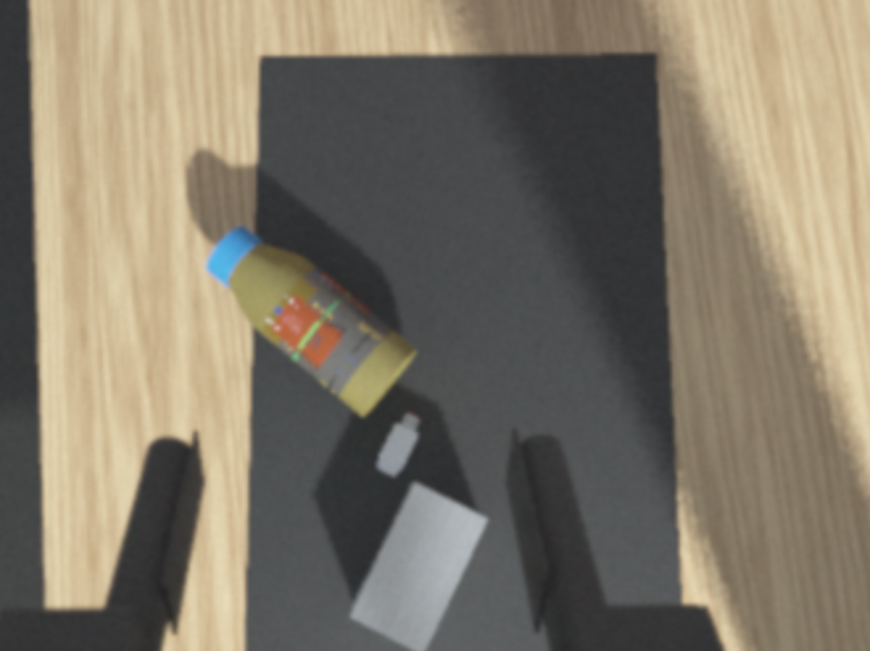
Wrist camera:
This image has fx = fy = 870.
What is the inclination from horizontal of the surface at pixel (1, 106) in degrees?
approximately 0°
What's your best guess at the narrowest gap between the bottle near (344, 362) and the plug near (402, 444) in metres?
approximately 0.015 metres
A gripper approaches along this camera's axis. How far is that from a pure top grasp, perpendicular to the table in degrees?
approximately 9°
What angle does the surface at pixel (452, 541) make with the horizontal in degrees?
approximately 0°
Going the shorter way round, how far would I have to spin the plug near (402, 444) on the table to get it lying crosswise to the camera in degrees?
approximately 64°
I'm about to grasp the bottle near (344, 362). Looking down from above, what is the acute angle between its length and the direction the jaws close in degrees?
approximately 40°
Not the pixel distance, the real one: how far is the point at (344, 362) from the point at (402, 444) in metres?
approximately 0.060 metres
